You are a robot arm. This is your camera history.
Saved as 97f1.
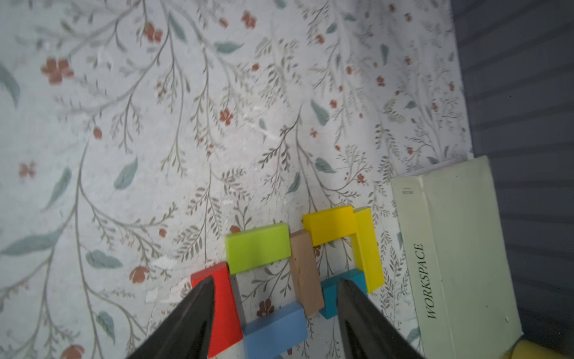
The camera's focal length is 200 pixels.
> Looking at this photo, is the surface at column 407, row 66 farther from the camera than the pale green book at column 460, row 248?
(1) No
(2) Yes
2
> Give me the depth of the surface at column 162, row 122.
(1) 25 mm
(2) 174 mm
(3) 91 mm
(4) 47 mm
2
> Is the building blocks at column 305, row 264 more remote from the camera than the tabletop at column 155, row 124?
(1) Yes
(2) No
1
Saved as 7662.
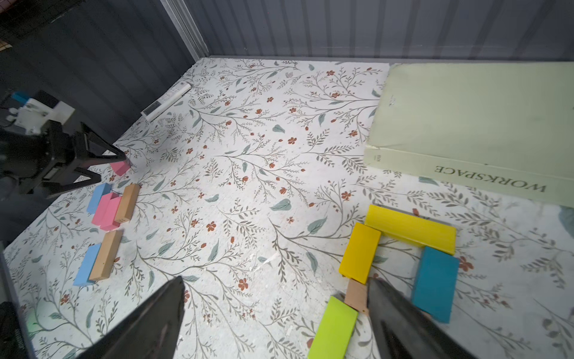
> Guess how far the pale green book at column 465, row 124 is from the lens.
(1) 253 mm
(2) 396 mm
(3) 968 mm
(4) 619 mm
1
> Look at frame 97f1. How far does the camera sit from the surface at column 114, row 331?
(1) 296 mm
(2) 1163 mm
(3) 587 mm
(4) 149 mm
4
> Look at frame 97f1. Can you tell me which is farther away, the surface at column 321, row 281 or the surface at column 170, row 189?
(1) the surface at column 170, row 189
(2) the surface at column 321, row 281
2
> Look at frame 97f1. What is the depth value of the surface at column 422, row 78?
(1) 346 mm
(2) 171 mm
1
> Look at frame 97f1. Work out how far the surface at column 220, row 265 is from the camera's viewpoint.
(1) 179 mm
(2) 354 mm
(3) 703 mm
1
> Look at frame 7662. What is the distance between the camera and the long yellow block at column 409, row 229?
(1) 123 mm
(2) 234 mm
2
